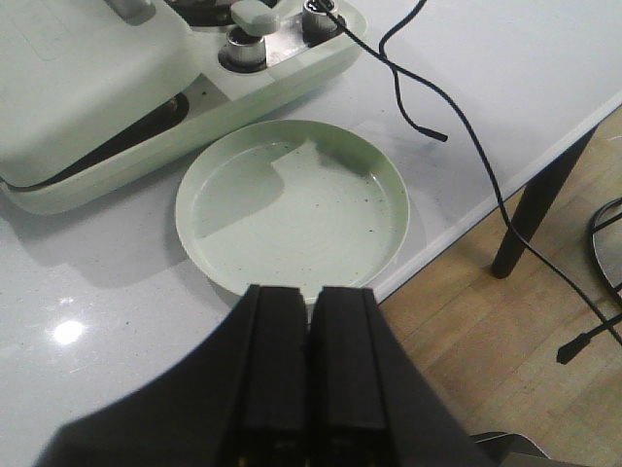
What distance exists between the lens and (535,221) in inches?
39.85

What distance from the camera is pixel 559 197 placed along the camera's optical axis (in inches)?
55.56

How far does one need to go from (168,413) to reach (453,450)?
0.04 metres

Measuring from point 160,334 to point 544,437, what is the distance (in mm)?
991

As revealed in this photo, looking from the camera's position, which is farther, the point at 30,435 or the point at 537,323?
the point at 537,323

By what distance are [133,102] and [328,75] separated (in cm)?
19.1

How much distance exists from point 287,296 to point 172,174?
13.17 inches

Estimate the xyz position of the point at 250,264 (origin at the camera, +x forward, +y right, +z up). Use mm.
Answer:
(360, -47, -39)

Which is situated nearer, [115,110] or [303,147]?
[115,110]

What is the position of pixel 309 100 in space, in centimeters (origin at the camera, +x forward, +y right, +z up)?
(48.2, -0.2, 11.2)

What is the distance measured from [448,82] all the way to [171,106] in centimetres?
28.9

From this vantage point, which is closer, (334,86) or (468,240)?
(334,86)

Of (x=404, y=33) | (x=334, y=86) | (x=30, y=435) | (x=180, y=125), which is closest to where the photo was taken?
(x=30, y=435)

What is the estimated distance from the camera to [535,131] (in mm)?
466

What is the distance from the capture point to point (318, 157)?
42.9 cm

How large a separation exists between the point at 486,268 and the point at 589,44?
79.9cm

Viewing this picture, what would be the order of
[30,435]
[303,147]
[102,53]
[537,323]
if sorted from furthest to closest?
[537,323] > [303,147] > [102,53] > [30,435]

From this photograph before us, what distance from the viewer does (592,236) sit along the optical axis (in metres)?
1.30

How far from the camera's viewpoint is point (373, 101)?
0.48m

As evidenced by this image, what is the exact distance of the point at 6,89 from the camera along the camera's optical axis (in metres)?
0.32

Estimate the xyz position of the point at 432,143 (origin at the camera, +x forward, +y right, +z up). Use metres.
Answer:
(0.452, 0.115, 0.065)

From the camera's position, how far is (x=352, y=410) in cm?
7.3

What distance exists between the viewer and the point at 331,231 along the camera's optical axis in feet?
1.25
